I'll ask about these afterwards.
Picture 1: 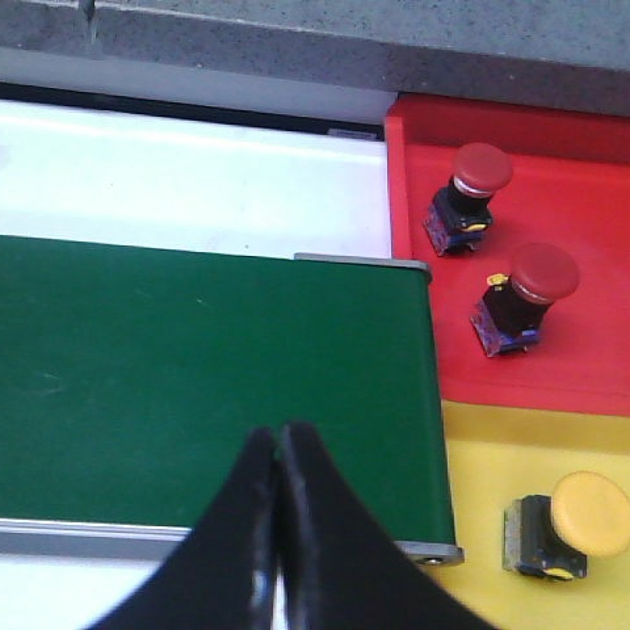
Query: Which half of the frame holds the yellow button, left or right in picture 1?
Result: Right.
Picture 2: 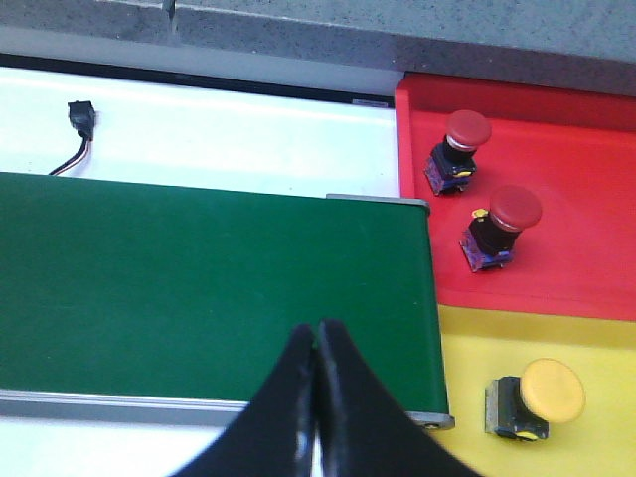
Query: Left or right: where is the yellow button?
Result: Right.
